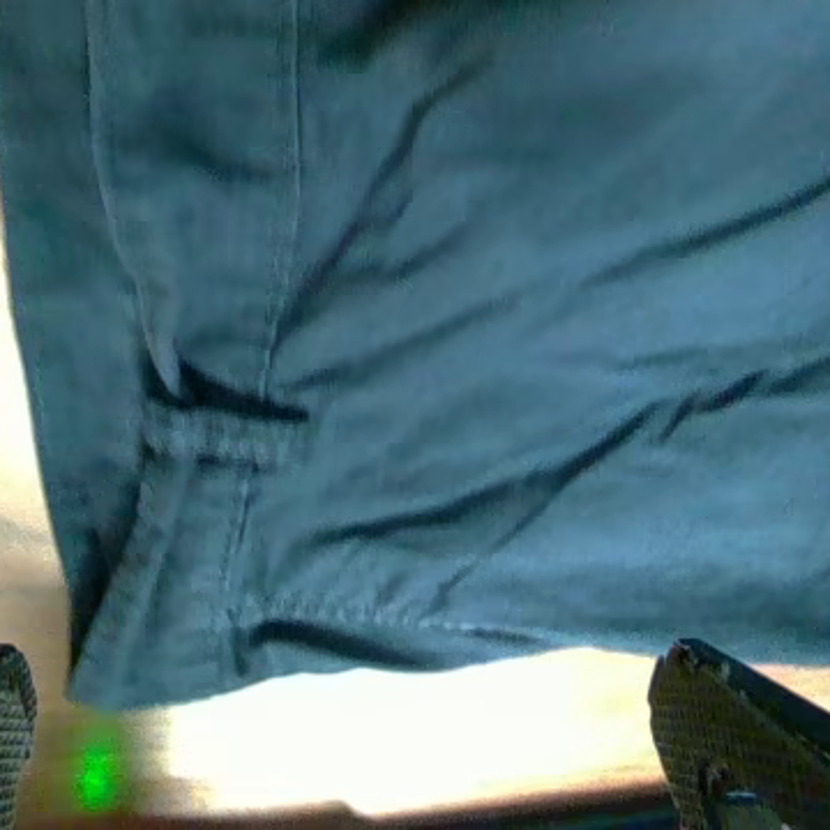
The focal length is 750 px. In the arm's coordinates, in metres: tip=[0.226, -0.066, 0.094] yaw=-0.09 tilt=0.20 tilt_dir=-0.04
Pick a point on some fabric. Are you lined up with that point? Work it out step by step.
Fabric: at (547, 300)
Where the gripper would land: (257, 368)
Error right in the image ≈ 0.077 m
Error up in the image ≈ 0.015 m
Image right, in the arm's axes = (cos(yaw), sin(yaw)) = (cos(-0.09), sin(-0.09)) = (0.996, -0.090)
Image up, in the arm's axes = (-sin(yaw), cos(yaw)) = (0.090, 0.996)
Move = error right × image right + error up × image up = 0.077 × (0.996, -0.090) + 0.015 × (0.090, 0.996) = (0.078, 0.008) m
Goal = tip + move = (0.226, -0.066) + (0.078, 0.008) = (0.304, -0.058) m
Distance to move = √(0.078² + 0.008²) = 0.078 m
Lined up (within 0.02 m)? 0.078 ≥ 0.02, so no
